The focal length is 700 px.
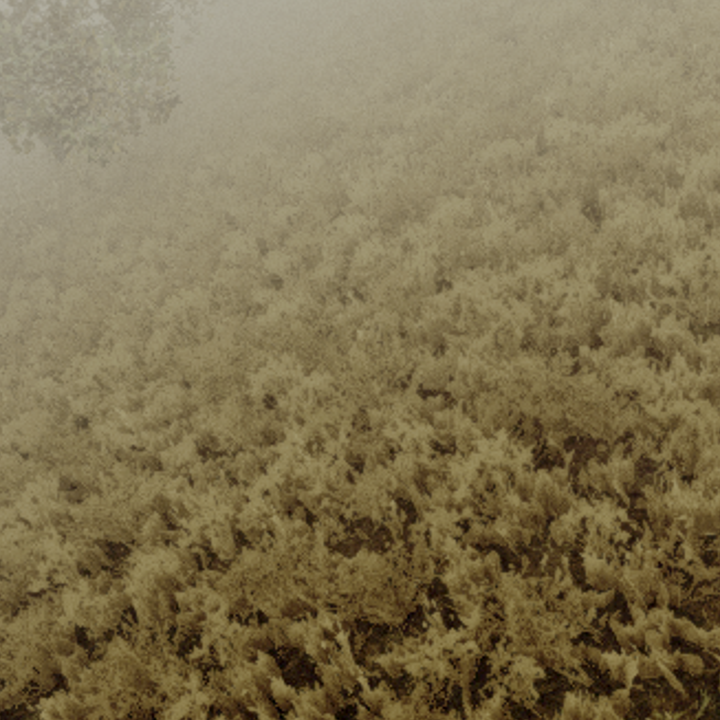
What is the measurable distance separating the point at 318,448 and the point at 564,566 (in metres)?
2.55

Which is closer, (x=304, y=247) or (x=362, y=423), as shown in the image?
(x=362, y=423)

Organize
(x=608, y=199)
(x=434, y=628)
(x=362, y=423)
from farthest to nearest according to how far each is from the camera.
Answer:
(x=608, y=199)
(x=362, y=423)
(x=434, y=628)

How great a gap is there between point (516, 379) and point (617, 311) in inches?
40.0

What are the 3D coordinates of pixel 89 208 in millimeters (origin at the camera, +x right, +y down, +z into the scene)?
(-5438, -3017, 13823)

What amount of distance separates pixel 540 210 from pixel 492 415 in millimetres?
3531

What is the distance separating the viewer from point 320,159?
435 inches

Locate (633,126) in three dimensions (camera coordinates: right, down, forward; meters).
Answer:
(2.99, -2.57, 8.20)

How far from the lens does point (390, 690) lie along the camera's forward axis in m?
4.50

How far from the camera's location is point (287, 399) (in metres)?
6.69

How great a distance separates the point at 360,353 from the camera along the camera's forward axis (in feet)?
20.6

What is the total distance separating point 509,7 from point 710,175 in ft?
26.9

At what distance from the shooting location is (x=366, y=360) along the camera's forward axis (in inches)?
252

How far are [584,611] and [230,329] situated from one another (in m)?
4.74

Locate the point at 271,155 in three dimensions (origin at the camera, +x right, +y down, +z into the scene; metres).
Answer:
(-1.51, -3.39, 11.81)

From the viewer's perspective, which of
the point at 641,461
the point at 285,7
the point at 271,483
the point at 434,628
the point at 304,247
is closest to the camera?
the point at 434,628

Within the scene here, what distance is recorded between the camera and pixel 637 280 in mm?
6365

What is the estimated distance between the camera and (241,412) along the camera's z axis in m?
6.81

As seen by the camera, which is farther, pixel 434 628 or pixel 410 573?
pixel 410 573

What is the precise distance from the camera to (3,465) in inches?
288

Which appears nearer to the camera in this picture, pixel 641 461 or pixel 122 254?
pixel 641 461

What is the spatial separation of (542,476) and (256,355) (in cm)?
373

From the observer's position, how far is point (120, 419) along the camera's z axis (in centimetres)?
751
